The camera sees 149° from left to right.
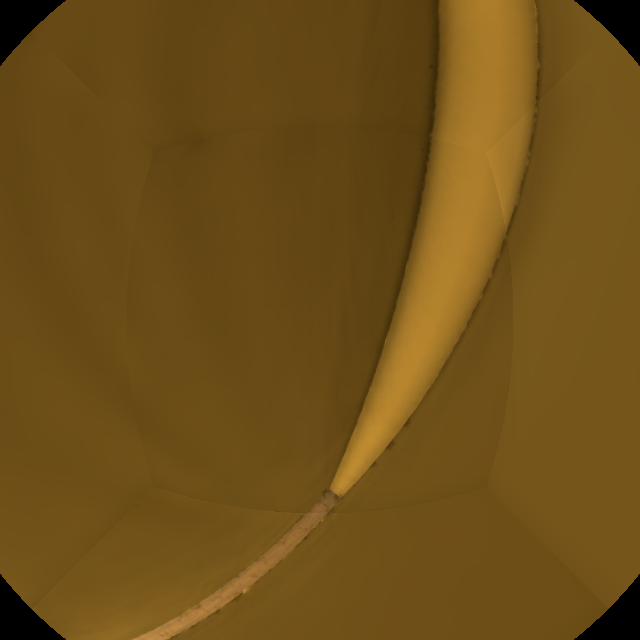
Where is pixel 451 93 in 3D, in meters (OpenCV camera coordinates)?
(0.127, -0.219, 0.141)

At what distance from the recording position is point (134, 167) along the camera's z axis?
1.82 inches

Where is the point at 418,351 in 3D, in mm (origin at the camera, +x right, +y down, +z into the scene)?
(147, 47, 345)

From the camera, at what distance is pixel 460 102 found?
142 mm

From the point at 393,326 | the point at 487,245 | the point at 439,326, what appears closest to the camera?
the point at 487,245

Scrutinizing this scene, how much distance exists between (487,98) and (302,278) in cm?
24.6

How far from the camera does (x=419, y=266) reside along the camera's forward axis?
0.28 meters

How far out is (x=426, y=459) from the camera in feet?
0.25

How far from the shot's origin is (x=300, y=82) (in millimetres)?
68

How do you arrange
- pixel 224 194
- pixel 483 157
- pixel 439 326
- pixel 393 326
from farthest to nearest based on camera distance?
pixel 393 326 → pixel 439 326 → pixel 483 157 → pixel 224 194

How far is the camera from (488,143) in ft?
0.49

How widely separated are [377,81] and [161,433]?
23.1 centimetres

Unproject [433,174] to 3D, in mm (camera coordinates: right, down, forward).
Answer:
(118, -152, 207)

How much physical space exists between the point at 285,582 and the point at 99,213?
0.24 metres

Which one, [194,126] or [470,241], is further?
[470,241]

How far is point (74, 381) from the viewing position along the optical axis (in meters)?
0.05

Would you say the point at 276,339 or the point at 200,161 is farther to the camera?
the point at 276,339

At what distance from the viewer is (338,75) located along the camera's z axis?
77 millimetres

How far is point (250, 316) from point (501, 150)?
258mm

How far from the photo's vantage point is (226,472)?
0.17 m

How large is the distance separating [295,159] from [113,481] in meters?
0.18

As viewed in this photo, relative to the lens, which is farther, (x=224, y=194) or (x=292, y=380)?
(x=292, y=380)
